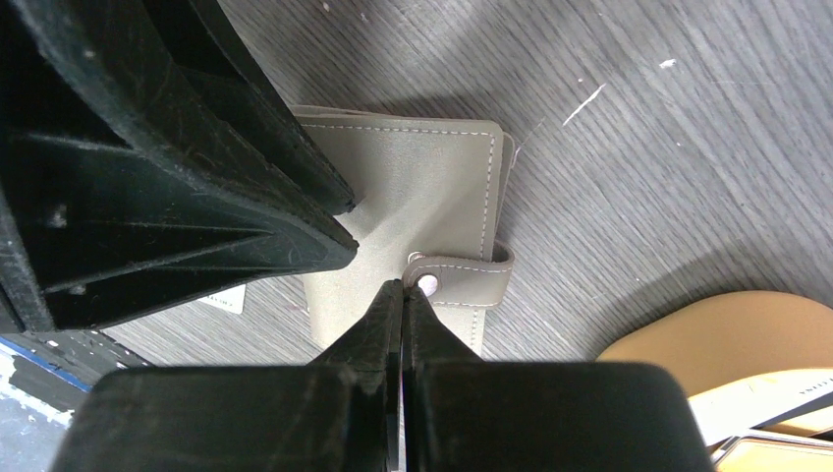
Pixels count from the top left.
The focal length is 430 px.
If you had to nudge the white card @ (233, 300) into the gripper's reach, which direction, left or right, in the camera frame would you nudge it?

right

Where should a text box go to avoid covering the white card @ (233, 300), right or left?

right

